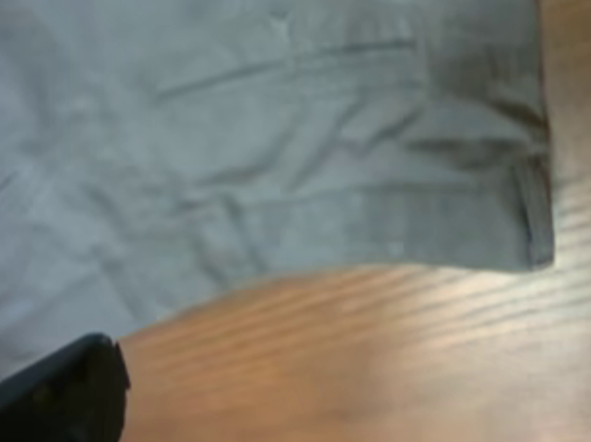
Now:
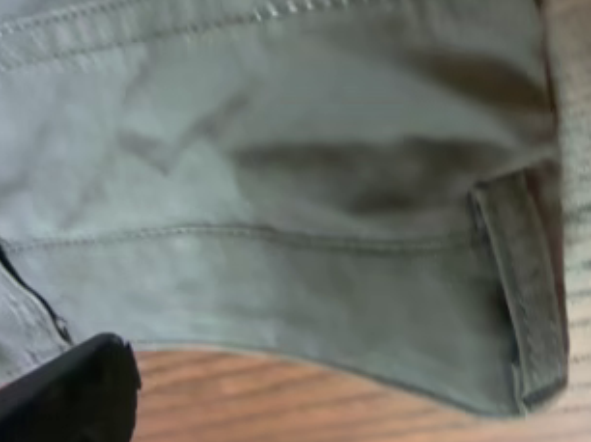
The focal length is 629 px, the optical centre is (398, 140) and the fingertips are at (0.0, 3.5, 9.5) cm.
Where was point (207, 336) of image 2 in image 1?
[355, 258]
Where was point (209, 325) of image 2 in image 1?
[359, 250]
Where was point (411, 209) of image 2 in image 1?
[484, 167]
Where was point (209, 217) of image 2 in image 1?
[378, 181]
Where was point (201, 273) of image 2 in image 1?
[363, 215]
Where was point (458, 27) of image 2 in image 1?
[509, 91]
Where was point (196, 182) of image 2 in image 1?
[376, 162]
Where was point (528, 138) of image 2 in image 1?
[536, 139]
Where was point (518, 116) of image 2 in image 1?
[532, 129]
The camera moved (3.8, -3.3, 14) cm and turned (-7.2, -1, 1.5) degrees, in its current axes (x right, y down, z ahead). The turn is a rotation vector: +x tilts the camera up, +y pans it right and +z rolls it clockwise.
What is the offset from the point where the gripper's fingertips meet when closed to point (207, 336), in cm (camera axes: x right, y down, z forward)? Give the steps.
Same point in image 1: (355, 258)
Lens distortion: small
With the camera's turn undone = (355, 258) rotated by (7.2, 1, -1.5) degrees = (369, 178)
Shift in x = 369 - 207 = 162 px
Pixels from centre = 369 - 398 = -29 px
Depth = (focal length × move right - pixels from centre × move ahead) / shift = (629 × 3.8 - (-29) × 14) / 162 = (2390.2 - (-406)) / 162 = 2796.2 / 162 = 17.3 cm
Right of the camera = (x - centre x) × depth / focal length = (207 - 398) × 17.3 / 629 = -5.3 cm
Down from the camera = (y - centre y) × depth / focal length = (336 - 140) × 17.3 / 629 = 5.4 cm
Offset = (right, down, depth) - fingertips = (-5.3, 5.4, 17.3) - (0.0, 3.5, 9.5) = (-5.3, 1.9, 7.8) cm
Between the fingers? no
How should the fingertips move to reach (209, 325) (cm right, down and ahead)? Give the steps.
Same point in image 1: (359, 250)
Lens distortion: small
With the camera's turn undone = (359, 250) rotated by (7.2, 1, -1.5) degrees = (372, 171)
Shift in x = 372 - 209 = 163 px
Pixels from centre = 372 - 398 = -26 px
Depth = (focal length × move right - pixels from centre × move ahead) / shift = (629 × 3.8 - (-26) × 14) / 163 = (2390.2 - (-364)) / 163 = 2754.2 / 163 = 16.9 cm
Right of the camera = (x - centre x) × depth / focal length = (209 - 398) × 16.9 / 629 = -5.1 cm
Down from the camera = (y - centre y) × depth / focal length = (325 - 140) × 16.9 / 629 = 5.0 cm
Offset = (right, down, depth) - fingertips = (-5.1, 5.0, 16.9) - (0.0, 3.5, 9.5) = (-5.1, 1.5, 7.4) cm
Between the fingers? no
